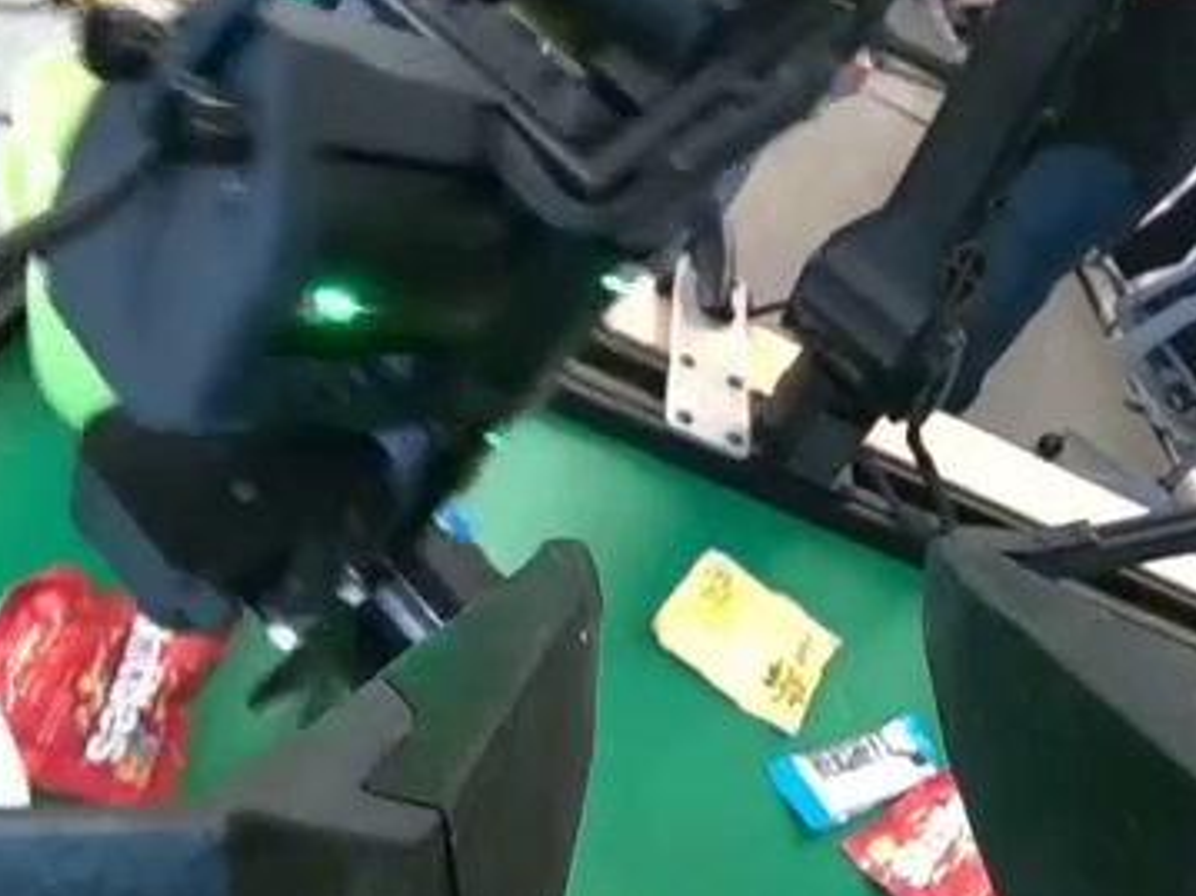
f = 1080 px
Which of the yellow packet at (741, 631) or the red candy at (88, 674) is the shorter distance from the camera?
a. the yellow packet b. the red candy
b. the red candy
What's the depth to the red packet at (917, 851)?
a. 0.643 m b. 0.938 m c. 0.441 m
c. 0.441 m
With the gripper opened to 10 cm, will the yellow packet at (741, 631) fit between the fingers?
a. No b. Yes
b. Yes
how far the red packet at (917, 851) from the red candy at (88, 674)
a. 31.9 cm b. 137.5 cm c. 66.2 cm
a. 31.9 cm
